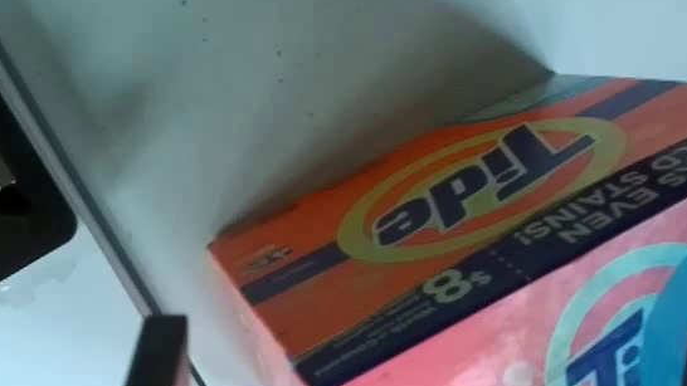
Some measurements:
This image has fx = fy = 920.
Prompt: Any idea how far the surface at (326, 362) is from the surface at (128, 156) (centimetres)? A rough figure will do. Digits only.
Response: 22

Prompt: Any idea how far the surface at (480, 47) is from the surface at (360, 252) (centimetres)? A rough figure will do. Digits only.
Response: 18

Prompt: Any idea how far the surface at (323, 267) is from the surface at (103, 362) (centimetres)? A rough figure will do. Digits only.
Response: 16

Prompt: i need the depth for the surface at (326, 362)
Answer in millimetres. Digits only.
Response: 303

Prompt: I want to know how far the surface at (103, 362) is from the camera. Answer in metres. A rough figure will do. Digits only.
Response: 0.49

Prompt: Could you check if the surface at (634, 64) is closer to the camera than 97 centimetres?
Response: Yes.

